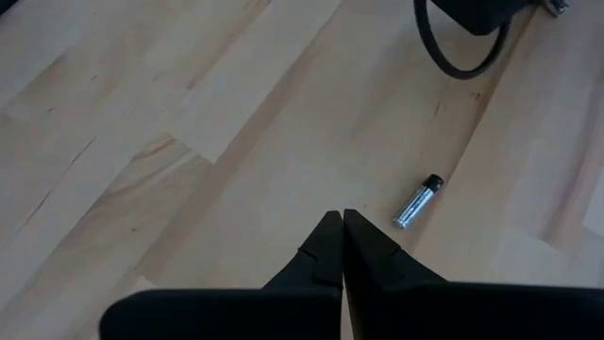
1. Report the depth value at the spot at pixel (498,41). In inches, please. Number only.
9.5
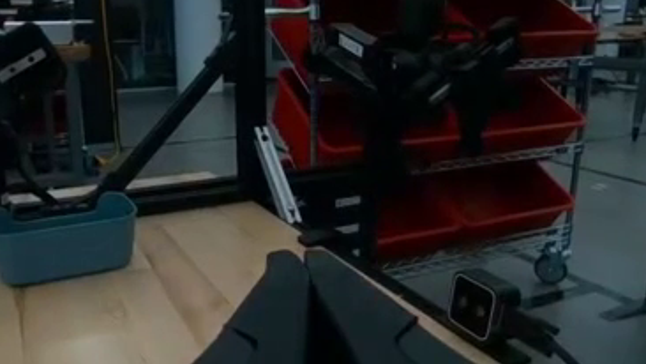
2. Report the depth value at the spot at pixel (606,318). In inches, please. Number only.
84.8
